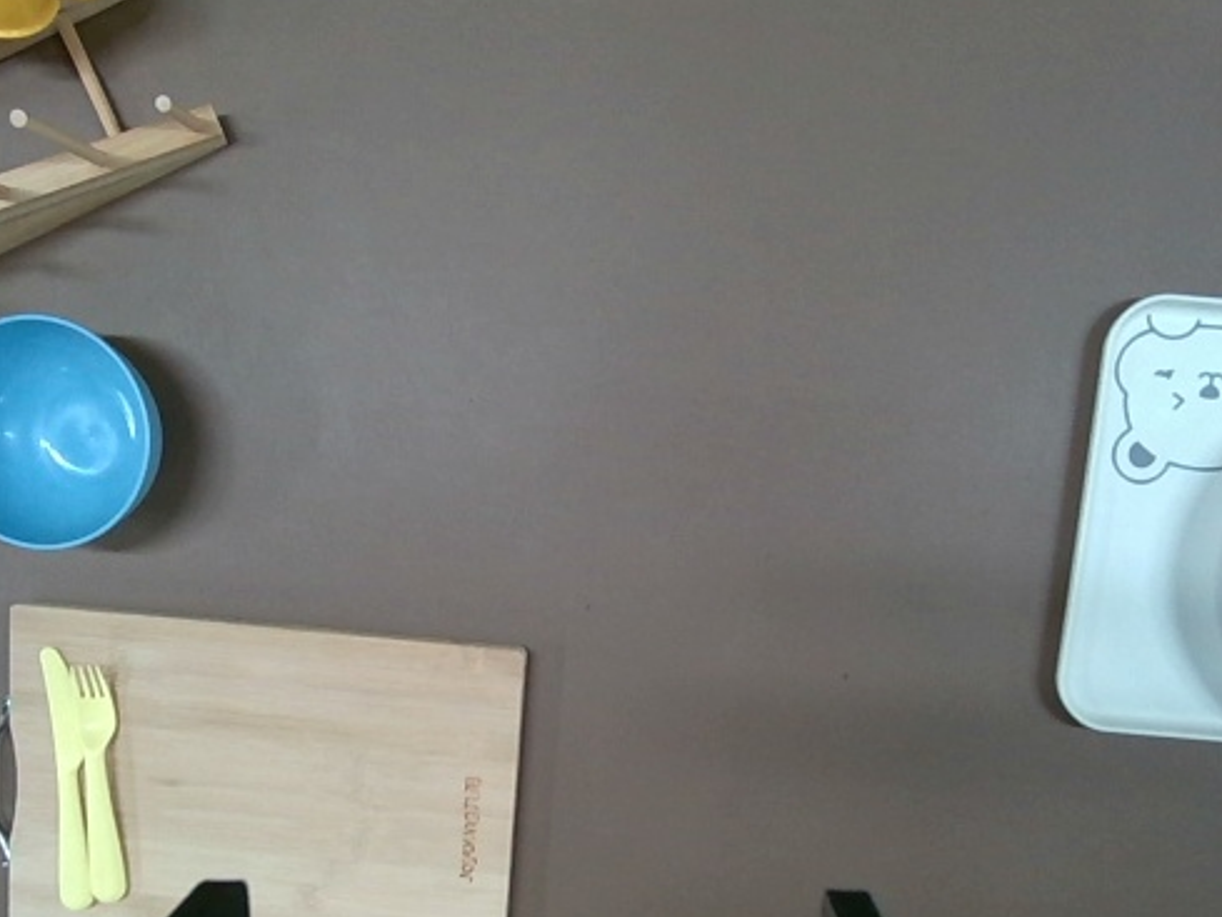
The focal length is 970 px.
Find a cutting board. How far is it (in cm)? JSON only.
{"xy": [326, 768], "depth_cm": 61.6}
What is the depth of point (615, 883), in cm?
63.0
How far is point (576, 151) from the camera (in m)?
0.579
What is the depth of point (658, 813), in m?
0.624
